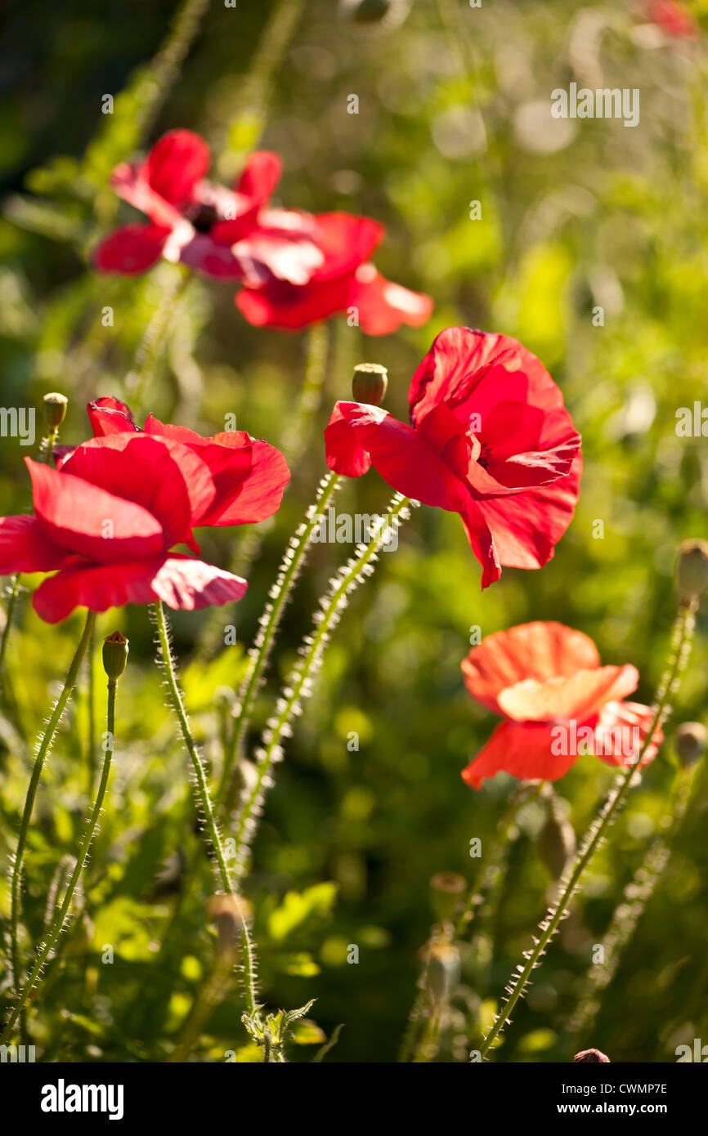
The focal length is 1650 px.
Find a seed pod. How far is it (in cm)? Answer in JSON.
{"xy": [441, 970], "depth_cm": 48.5}
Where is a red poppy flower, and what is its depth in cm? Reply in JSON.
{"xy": [475, 448], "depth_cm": 46.3}
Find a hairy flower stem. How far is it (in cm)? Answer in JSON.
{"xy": [599, 825], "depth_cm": 48.4}
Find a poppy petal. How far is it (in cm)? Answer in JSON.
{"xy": [136, 585], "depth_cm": 41.3}
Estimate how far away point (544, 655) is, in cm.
54.2
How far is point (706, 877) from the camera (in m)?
0.71
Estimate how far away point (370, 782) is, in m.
0.81
